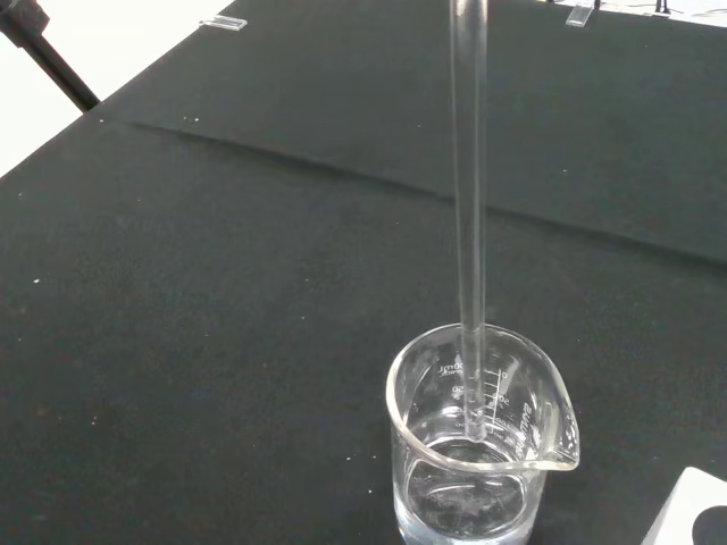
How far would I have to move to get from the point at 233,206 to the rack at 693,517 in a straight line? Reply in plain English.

The point at 233,206 and the rack at 693,517 are 36.5 centimetres apart.

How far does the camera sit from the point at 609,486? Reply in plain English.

From where the picture was taken, the point at 609,486 is about 34.4 centimetres away.

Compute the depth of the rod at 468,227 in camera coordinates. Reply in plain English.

In this image, the depth of the rod at 468,227 is roughly 47.9 centimetres.

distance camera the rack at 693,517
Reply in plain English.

The rack at 693,517 has a depth from the camera of 23.8 centimetres.

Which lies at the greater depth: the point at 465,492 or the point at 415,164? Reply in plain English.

Measured from the camera, the farther of the point at 465,492 and the point at 415,164 is the point at 415,164.

